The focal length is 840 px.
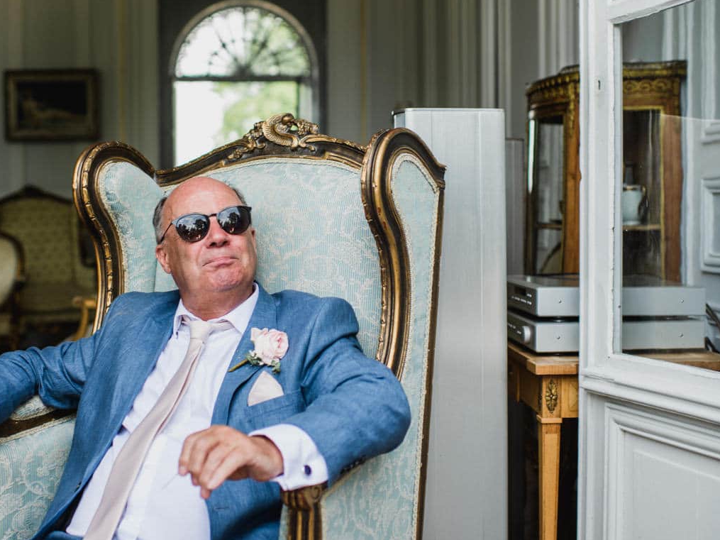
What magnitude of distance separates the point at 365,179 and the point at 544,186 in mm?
1391

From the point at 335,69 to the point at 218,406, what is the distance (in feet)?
19.0

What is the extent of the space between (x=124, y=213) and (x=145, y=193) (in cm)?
7

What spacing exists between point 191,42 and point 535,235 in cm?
547

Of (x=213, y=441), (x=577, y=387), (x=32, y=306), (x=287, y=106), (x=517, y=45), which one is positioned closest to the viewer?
(x=213, y=441)

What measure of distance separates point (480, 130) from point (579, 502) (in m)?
0.81

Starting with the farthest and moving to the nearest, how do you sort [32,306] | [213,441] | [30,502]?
[32,306] > [30,502] > [213,441]

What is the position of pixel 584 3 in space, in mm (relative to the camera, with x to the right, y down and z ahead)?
(462, -549, 1735)

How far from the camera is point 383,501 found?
138cm

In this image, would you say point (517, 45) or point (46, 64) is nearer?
point (517, 45)

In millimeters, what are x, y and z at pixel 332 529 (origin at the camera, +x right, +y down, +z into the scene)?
(-42, 386, 1252)

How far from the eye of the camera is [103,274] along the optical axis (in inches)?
70.0

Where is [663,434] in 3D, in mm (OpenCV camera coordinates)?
(561, 304, 1590)

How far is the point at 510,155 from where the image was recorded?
9.09ft

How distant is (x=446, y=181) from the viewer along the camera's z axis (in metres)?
1.83

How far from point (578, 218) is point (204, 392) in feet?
4.59

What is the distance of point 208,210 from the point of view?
1.58 metres

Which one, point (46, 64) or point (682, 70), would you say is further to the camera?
point (46, 64)

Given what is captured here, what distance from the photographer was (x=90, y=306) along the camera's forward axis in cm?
387

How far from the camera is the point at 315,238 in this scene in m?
1.69

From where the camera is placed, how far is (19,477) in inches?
59.4

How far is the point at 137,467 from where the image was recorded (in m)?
1.42

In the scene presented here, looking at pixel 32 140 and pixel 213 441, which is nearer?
pixel 213 441
